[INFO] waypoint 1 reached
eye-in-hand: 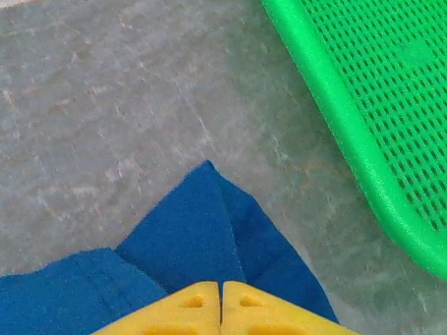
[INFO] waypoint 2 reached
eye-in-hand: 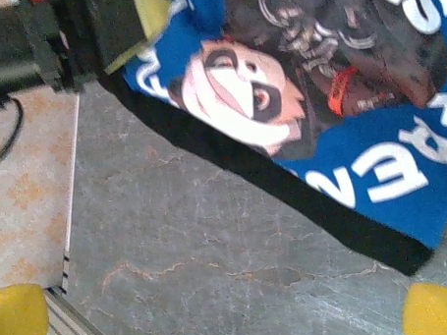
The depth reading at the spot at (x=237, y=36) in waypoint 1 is 34.7 cm.
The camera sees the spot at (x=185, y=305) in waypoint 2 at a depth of 42.4 cm.
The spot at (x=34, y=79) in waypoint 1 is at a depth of 34.1 cm.
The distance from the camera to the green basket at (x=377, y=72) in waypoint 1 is 32.0 cm.
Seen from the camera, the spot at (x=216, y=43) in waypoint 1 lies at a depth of 34.5 cm.
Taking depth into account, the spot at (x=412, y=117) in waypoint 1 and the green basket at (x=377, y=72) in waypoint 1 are 4.9 cm apart.
